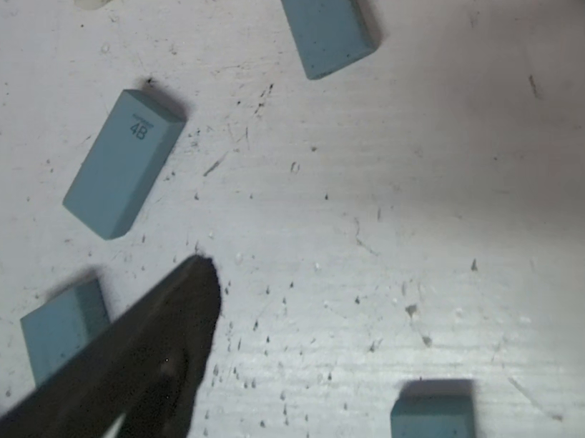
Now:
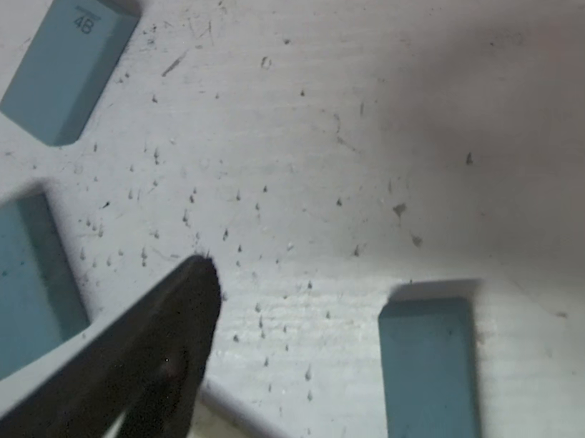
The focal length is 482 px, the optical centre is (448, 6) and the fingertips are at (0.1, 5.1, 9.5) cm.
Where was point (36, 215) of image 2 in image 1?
[90, 300]
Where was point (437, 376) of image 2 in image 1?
out of view
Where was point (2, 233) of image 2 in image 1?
[61, 316]
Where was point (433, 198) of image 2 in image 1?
[441, 300]
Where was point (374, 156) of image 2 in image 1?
[389, 259]
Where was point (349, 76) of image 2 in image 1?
[368, 183]
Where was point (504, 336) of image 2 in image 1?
[504, 435]
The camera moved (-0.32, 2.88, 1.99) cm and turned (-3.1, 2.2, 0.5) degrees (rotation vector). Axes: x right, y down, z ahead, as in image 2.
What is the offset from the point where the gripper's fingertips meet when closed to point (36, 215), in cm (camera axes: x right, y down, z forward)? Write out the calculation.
Match in image 1: (90, 300)
Lens distortion: small, but non-square pixels can throw off triangulation
Depth ≈ 15.4 cm
Right of the camera ≈ -13.2 cm
Down from the camera ≈ 6.3 cm
From the fingertips = (right, down, depth) - fingertips = (-13.2, 6.3, 15.4) - (0.1, 5.1, 9.5) = (-13.3, 1.2, 5.9) cm
Would closing now pinch that exact spot? no
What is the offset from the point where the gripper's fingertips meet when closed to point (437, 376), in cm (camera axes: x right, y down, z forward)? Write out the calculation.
Match in image 1: out of view, so can't triangulate
Depth ≈ 12.9 cm
Right of the camera ≈ -0.3 cm
Down from the camera ≈ 9.3 cm
From the fingertips = (right, down, depth) - fingertips = (-0.3, 9.3, 12.9) - (0.1, 5.1, 9.5) = (-0.4, 4.2, 3.4) cm
Would closing now pinch that exact spot? no
